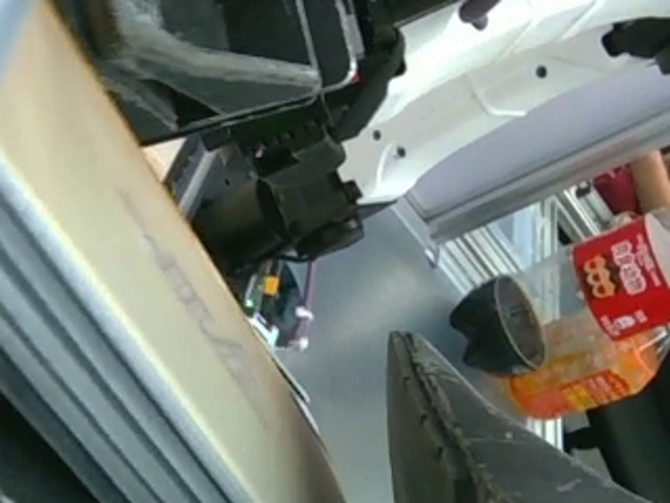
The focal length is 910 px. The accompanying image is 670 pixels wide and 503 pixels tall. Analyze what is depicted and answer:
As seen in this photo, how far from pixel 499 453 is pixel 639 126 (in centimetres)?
88.1

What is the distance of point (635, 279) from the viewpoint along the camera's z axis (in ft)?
2.829

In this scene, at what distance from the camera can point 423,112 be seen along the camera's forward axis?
56.2cm

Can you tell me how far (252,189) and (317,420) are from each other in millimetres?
193

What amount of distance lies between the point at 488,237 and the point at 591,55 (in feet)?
2.222

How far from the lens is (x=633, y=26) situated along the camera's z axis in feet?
1.523

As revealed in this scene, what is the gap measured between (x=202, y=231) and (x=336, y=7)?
494 millimetres

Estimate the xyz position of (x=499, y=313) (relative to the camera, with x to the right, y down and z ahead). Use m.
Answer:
(0.166, 0.063, 0.939)

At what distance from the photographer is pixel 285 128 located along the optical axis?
1.067ft

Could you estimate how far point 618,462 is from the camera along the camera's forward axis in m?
2.502

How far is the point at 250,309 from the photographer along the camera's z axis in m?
0.689

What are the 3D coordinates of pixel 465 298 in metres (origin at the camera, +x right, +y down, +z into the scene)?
(0.137, 0.049, 0.971)

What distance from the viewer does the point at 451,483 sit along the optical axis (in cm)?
9.3

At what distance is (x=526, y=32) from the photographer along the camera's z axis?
0.384m

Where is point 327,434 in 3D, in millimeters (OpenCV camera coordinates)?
(-7, 146, 727)

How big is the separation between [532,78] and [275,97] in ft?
1.182

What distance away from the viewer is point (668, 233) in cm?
87.5
